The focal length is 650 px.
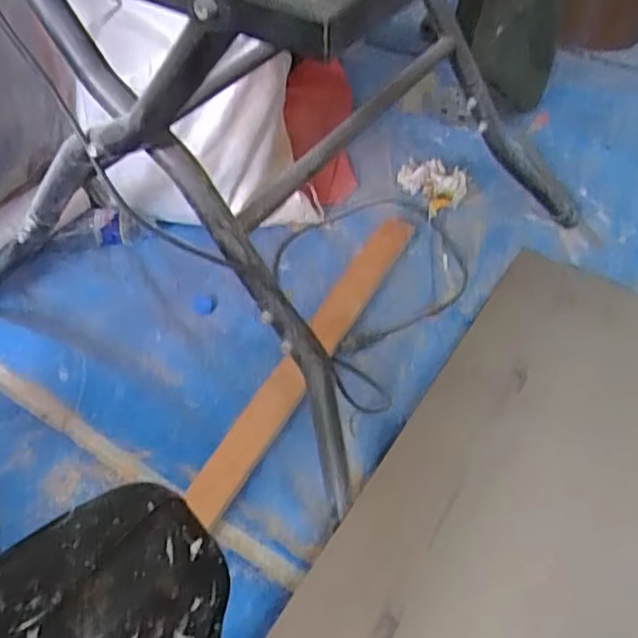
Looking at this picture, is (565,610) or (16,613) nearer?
(16,613)

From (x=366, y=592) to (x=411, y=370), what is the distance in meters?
0.354

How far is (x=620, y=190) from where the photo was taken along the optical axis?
127.4 centimetres

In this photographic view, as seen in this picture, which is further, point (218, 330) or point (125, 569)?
point (218, 330)

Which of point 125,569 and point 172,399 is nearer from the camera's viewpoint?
point 125,569

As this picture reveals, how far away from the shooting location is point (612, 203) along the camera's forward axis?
124.8cm

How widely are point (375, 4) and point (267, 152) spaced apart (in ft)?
2.237

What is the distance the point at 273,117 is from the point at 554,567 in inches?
30.14

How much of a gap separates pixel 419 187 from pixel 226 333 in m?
0.482

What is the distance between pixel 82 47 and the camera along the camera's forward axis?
2.029 ft

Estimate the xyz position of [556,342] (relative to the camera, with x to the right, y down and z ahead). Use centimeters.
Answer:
(35.1, 3.5, 95.9)

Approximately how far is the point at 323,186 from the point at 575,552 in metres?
0.715

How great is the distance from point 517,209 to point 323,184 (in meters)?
0.354

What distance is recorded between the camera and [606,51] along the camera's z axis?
163.0 cm

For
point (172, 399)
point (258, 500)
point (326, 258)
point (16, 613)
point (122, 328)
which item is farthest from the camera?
point (326, 258)

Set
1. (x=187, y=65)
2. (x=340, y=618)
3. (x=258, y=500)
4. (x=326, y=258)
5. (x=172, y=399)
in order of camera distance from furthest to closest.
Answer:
(x=326, y=258)
(x=172, y=399)
(x=258, y=500)
(x=340, y=618)
(x=187, y=65)

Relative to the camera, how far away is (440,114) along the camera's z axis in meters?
1.372

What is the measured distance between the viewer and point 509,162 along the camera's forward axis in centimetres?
108.8

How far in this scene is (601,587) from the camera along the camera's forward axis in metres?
0.744

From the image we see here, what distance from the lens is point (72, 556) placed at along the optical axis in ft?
1.368

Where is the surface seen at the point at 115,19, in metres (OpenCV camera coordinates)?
(-0.281, -0.413, 0.923)

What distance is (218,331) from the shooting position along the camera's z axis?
3.166 feet

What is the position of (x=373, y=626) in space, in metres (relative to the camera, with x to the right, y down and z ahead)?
(0.055, 0.308, 0.643)
